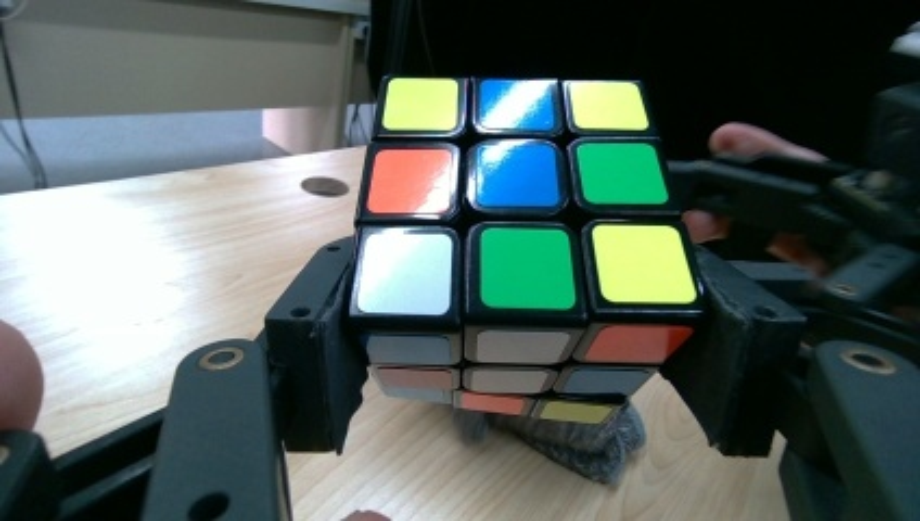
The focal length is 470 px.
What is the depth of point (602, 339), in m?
0.083
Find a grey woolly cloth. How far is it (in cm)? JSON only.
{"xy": [589, 448], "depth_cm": 25.4}
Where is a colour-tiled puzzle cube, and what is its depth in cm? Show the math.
Location: (526, 302)
Opposite edges: (356, 244), (690, 254)
Apparent span = √((690 - 356)² + (254 - 244)²) = 334 px
Physical span ≈ 5.9 cm
Distance = focal length × physical span / apparent span = 470 × 5.9 / 334 = 8.3 cm
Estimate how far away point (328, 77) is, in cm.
180.7
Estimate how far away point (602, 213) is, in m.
0.086
